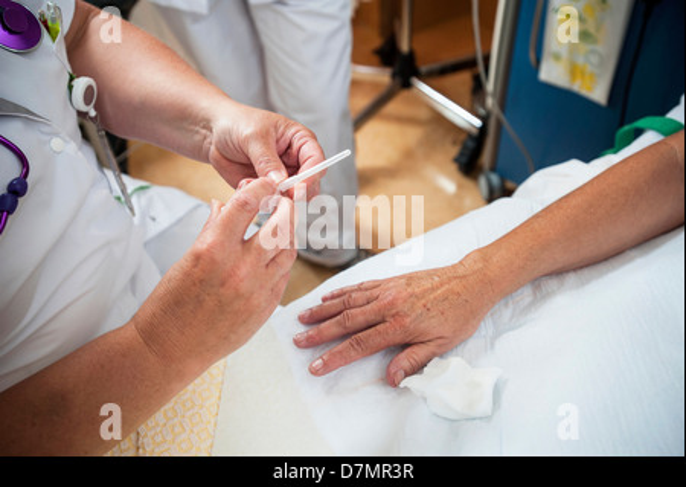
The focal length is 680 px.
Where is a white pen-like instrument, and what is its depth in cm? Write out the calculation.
Pixel: (313, 171)
Edges: (279, 188), (351, 151)
Size in pixels = sqrt((351 - 279)^2 + (188 - 151)^2) = 81 px
Actual size ≈ 6.4 cm
Distance from the camera = focal length * actual size / size in pixels = 680 * 6.4 / 81 = 53.7 cm
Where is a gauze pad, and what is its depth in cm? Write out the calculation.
Pixel: (455, 388)
Edges: (403, 380), (491, 394)
Size in pixels = sqrt((491 - 403)^2 + (394 - 380)^2) = 89 px
Actual size ≈ 7.5 cm
Distance from the camera = focal length * actual size / size in pixels = 680 * 7.5 / 89 = 57.3 cm
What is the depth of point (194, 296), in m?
0.50
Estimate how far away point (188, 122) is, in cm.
67.1
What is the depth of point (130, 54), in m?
0.67
